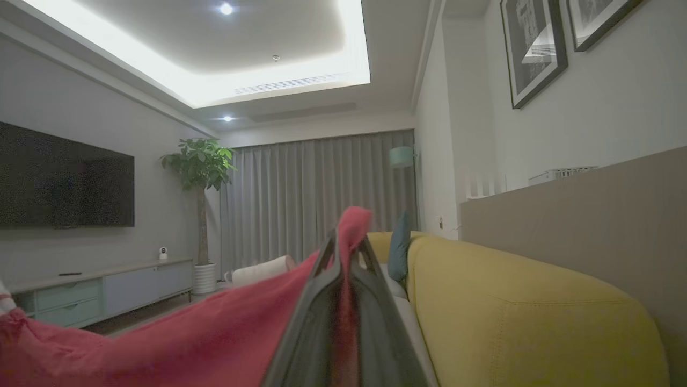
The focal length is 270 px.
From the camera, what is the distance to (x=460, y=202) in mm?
1708

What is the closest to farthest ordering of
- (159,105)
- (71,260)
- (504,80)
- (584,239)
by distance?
1. (584,239)
2. (504,80)
3. (71,260)
4. (159,105)

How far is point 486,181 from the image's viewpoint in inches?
64.92

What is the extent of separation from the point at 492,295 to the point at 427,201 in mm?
2479

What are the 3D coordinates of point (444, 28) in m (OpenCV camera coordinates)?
(0.695, -1.286, 1.790)

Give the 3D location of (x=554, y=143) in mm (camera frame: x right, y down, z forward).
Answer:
(904, -308, 1109)

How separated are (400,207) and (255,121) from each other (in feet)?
8.308

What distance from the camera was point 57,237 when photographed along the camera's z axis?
2.007m

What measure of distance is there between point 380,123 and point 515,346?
12.032ft

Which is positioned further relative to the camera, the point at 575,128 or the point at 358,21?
the point at 358,21

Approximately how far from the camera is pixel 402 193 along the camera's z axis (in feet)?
12.280

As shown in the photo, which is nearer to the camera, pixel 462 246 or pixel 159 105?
pixel 462 246

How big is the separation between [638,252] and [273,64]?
3.201 m

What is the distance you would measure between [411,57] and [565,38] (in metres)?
1.857

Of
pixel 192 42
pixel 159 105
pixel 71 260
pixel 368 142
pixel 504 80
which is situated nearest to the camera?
pixel 504 80

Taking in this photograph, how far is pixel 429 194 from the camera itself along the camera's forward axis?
2.716m

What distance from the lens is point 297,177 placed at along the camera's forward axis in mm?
3985

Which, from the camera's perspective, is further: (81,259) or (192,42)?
(192,42)

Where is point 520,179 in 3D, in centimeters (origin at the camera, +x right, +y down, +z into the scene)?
(96.0, -19.2, 142.2)

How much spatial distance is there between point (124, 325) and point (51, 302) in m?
0.673

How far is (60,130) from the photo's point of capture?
6.814 feet

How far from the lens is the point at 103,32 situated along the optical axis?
2199 mm

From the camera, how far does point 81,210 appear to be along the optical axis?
212.5 cm
